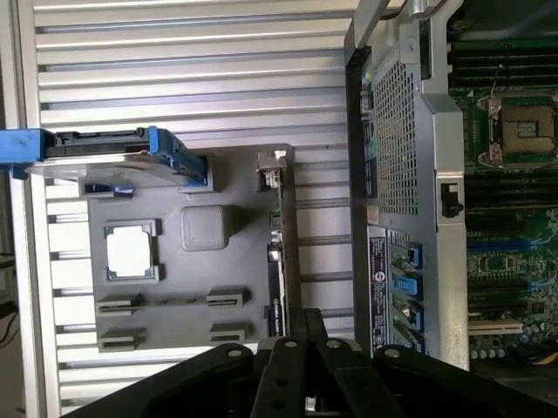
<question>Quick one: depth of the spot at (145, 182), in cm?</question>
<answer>About 31.7 cm.</answer>
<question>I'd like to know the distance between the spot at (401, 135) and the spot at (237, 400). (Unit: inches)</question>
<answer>About 8.3 in.</answer>
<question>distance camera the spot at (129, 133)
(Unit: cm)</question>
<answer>About 21.0 cm.</answer>
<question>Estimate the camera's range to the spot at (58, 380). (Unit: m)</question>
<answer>About 0.371 m.</answer>
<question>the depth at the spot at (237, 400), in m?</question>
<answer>About 0.096 m.</answer>
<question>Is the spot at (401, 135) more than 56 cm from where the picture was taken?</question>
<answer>No.</answer>
